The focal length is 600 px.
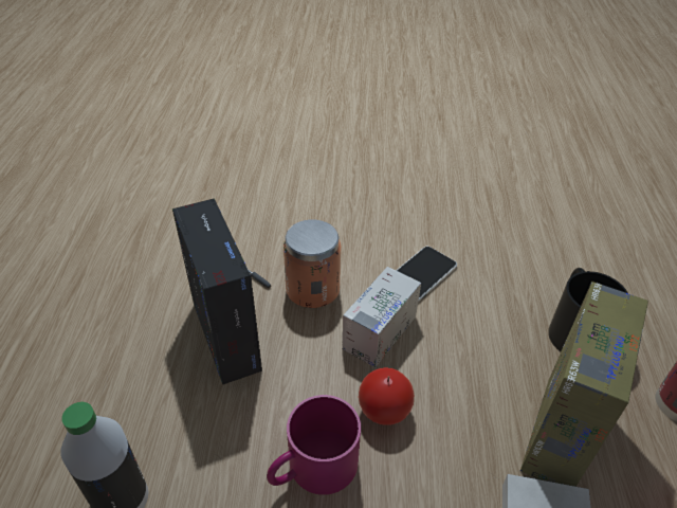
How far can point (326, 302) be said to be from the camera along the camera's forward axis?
952mm

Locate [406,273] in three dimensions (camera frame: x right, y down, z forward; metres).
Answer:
(0.114, 0.033, 1.007)

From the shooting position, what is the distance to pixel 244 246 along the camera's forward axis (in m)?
1.061

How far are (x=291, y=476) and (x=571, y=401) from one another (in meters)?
0.338

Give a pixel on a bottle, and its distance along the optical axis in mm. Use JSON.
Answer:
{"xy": [102, 459], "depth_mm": 623}

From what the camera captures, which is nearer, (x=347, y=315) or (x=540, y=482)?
(x=540, y=482)

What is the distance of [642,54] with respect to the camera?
64.29 inches

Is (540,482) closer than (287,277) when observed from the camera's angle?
Yes

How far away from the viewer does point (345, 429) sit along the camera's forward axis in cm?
77.7

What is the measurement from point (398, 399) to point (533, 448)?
171 mm

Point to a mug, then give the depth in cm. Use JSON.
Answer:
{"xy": [321, 438], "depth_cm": 79.1}

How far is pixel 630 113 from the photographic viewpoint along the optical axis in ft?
4.618

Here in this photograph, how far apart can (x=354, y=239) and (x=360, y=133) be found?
345 millimetres

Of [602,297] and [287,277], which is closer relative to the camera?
[602,297]

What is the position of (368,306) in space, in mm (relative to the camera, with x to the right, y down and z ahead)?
(43, 75, 860)

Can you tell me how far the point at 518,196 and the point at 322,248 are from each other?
48.4cm

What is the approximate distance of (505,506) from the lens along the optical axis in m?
0.718

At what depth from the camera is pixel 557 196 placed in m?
1.178

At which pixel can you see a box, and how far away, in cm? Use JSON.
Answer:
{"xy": [219, 289], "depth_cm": 72.7}

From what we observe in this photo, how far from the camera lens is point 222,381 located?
33.35 inches
